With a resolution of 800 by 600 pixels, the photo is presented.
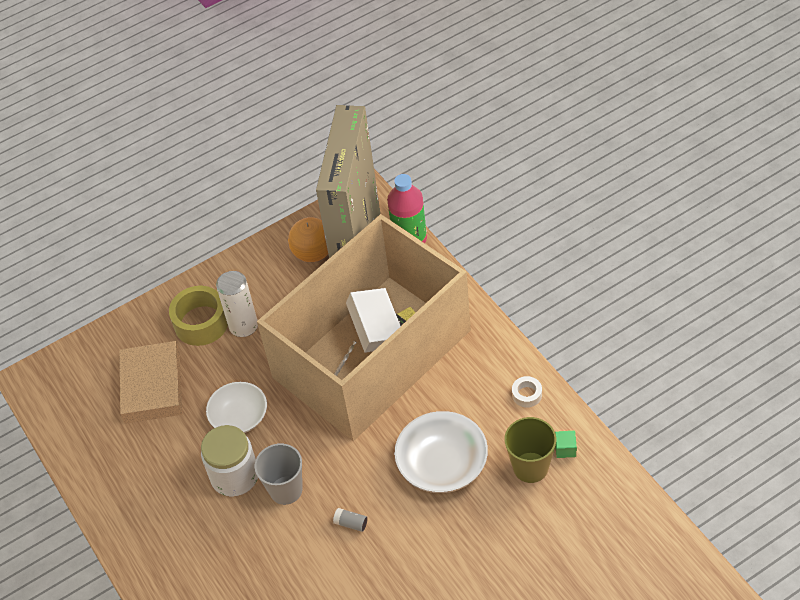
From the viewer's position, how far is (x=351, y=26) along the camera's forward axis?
171.74 inches

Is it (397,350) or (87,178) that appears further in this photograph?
(87,178)

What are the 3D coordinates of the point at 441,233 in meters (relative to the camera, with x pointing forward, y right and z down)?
(3.843, 0.112, -0.180)

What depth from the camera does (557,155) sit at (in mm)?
3977

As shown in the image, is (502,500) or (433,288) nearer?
(502,500)

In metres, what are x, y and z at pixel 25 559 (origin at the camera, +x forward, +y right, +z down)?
(3.354, -0.883, 0.612)

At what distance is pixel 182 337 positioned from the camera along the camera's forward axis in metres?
2.547

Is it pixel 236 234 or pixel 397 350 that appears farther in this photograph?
pixel 236 234

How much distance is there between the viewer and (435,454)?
2373 mm

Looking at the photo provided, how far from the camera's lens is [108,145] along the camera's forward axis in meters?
4.144

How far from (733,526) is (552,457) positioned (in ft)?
3.494

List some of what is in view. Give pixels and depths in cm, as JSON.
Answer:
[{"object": "box", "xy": [150, 382], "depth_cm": 247.4}, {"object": "battery", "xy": [350, 519], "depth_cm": 229.0}]

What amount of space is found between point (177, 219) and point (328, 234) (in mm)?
1577

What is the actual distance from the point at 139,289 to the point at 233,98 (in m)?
0.728

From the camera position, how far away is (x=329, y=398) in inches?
92.58

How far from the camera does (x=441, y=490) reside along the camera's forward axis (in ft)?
7.518

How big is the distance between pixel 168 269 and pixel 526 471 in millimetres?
1800

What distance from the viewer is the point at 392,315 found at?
2418 mm
